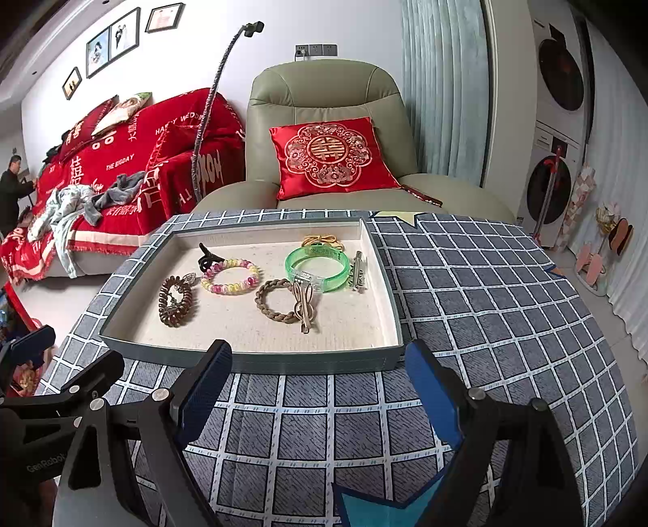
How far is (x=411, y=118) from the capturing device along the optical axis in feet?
3.703

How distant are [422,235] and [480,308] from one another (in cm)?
16.0

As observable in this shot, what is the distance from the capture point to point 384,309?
22.9 centimetres

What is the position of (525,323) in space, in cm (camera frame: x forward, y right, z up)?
(20.8, 23.9, -5.4)

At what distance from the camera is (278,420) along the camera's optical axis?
161 mm

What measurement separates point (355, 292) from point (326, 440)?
15.5cm

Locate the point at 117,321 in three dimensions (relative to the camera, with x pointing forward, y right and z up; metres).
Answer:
(0.207, -0.221, -0.050)

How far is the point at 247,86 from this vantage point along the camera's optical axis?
1.197m

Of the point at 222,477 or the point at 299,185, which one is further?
the point at 299,185

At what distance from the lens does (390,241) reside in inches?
13.70

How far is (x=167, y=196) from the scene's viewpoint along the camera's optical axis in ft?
2.388

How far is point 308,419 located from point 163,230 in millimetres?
439

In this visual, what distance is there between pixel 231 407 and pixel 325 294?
146 mm

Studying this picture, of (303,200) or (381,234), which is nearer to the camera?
(381,234)

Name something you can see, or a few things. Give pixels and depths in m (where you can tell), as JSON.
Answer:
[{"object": "braided brown band", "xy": [280, 302]}, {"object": "brown coil bracelet", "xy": [174, 305]}, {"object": "shallow grey-green tray", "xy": [251, 361], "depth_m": 0.176}, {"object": "blue-grey checked cloth", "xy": [486, 308], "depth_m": 0.233}, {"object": "green bangle", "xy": [318, 266]}]

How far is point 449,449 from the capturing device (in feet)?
0.425

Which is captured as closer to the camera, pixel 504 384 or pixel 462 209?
pixel 504 384

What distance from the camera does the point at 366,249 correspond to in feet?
1.008
